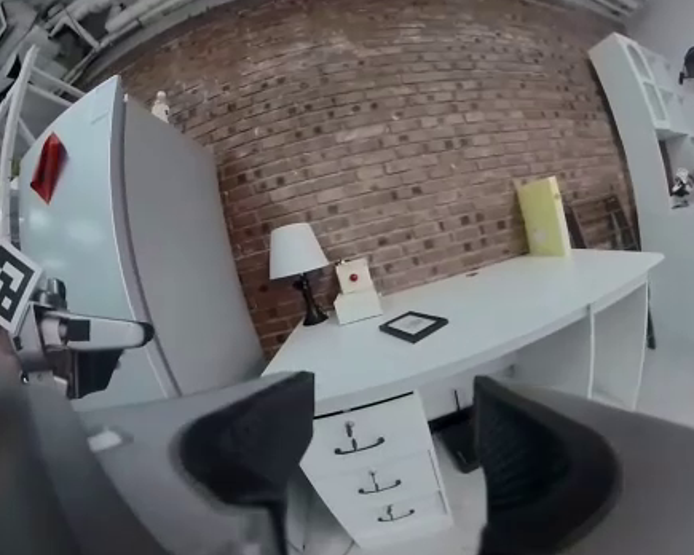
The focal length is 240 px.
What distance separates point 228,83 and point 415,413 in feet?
4.776

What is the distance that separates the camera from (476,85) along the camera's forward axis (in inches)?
33.35

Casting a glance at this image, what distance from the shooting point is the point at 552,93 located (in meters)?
0.810

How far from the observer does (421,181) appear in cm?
93.2

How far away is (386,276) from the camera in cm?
99.6

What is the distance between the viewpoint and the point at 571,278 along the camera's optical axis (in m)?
0.512

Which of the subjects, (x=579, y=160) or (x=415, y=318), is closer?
(x=415, y=318)

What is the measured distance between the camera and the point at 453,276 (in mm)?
965

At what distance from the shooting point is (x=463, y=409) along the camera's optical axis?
3.550 feet

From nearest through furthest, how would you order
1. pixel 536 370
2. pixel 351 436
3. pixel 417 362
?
pixel 417 362 < pixel 351 436 < pixel 536 370

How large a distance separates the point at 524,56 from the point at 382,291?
1524 mm

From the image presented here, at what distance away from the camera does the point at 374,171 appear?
93.7 centimetres

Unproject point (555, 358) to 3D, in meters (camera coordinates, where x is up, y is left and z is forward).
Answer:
(-0.286, -0.675, 0.601)

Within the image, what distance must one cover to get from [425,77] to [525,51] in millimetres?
717

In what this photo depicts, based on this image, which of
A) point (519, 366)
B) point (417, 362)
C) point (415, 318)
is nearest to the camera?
point (417, 362)

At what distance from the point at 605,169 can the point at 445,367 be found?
161.8 centimetres

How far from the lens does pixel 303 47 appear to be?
0.865 meters

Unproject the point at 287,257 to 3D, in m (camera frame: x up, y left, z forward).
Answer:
(0.064, 0.197, 0.804)

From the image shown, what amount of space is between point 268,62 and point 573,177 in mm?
1663

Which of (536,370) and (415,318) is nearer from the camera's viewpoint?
(415,318)

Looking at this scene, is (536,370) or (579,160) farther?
(579,160)

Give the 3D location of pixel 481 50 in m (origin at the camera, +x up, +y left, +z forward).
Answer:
(1.179, -0.640, 0.810)

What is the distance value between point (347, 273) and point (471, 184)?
673mm
